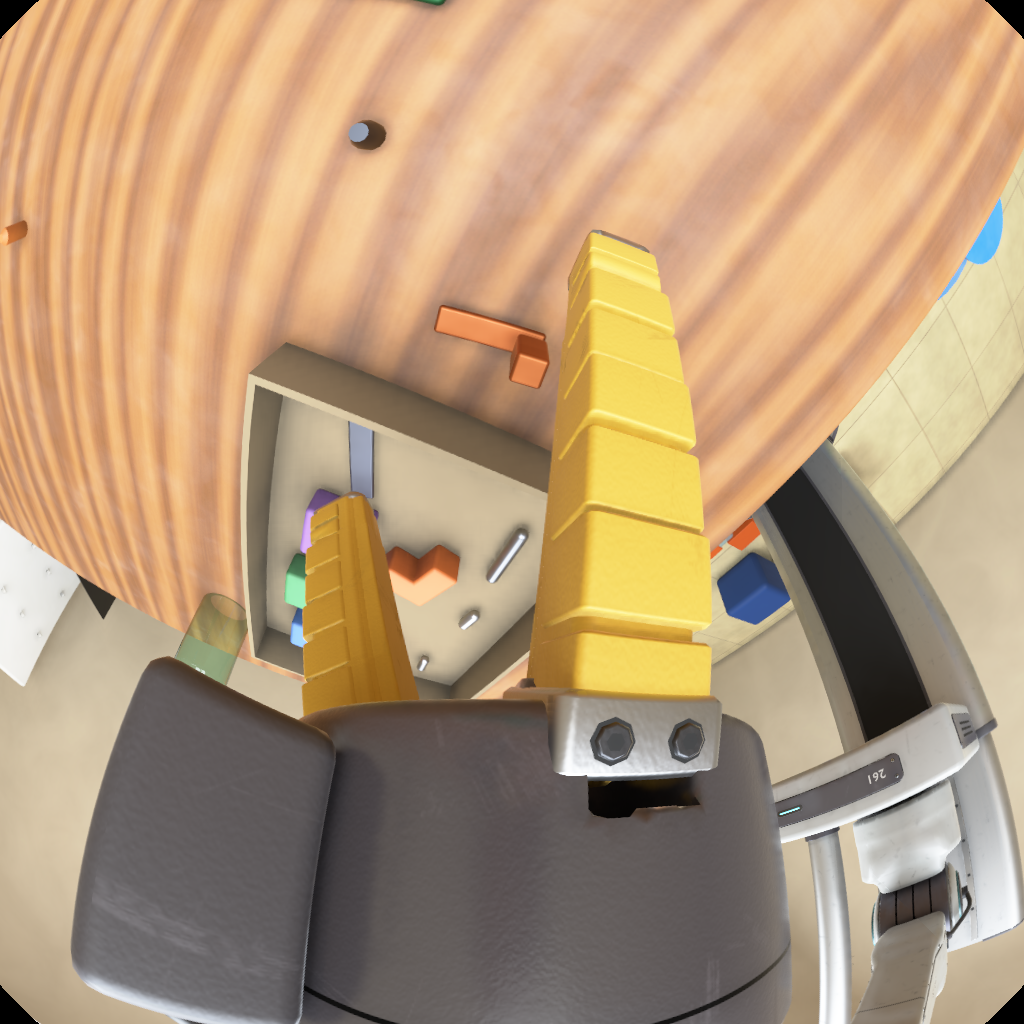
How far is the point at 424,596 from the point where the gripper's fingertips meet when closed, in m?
0.223

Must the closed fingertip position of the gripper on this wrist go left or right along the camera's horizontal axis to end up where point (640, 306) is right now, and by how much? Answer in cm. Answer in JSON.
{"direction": "right", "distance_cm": 1.8}

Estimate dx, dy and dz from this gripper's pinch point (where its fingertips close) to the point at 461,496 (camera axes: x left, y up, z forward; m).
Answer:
(0.041, -0.004, 0.156)

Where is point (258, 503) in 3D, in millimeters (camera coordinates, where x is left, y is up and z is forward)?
(188, 6, 274)

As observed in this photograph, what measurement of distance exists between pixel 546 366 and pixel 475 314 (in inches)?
2.17

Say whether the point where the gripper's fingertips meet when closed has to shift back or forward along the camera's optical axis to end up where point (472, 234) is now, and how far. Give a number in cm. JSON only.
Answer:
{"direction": "forward", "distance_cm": 3.8}

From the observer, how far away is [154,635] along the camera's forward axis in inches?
49.01

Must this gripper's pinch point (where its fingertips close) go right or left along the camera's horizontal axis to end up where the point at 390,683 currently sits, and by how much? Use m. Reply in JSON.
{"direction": "left", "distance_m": 0.032}

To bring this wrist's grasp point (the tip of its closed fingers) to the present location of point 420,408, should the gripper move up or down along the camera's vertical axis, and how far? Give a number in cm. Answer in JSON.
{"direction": "up", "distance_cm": 4.5}

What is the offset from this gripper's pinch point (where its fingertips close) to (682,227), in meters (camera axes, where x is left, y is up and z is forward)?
(-0.082, 0.131, 0.028)

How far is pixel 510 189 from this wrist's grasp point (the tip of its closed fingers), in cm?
14.3

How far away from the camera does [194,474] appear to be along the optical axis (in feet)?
0.938

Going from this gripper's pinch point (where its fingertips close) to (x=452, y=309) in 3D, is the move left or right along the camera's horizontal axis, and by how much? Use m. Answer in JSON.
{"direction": "left", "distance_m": 0.036}

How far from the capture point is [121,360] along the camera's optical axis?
20.9cm

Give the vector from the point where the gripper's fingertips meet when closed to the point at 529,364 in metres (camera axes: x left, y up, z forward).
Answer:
(-0.003, 0.053, 0.044)

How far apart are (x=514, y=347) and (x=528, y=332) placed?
0.054ft

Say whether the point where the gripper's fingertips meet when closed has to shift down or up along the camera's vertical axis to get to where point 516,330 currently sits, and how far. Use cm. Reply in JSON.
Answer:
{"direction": "up", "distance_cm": 8.2}

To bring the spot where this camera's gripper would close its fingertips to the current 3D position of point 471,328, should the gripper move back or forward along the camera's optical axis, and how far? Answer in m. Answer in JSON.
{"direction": "forward", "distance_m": 0.069}

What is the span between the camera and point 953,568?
39.85 inches

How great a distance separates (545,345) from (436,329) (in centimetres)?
6.0
